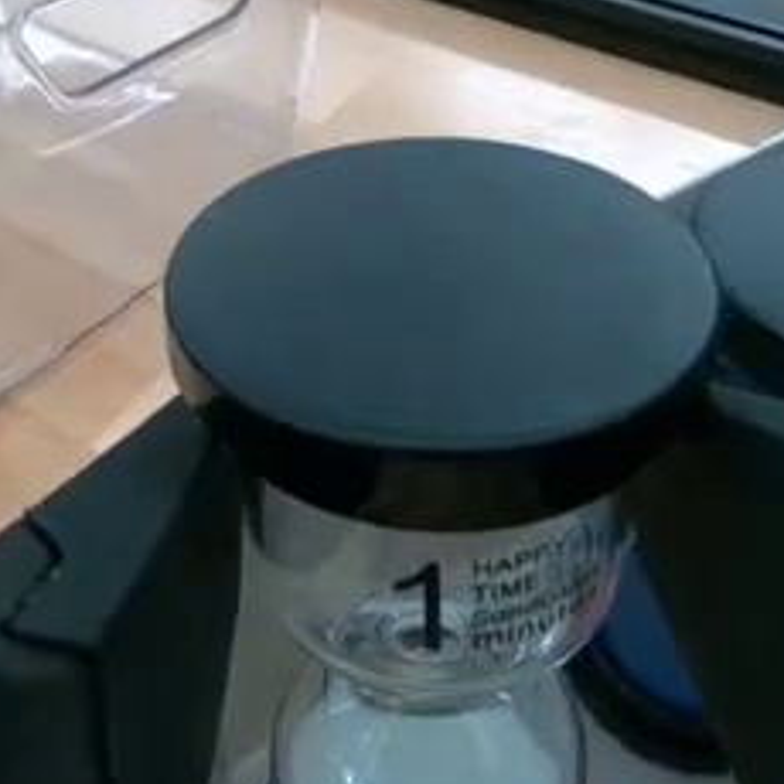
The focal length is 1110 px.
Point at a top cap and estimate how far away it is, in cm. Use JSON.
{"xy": [441, 298], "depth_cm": 9.1}
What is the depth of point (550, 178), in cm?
10.5
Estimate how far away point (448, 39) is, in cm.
40.6
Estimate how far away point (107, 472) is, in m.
0.082
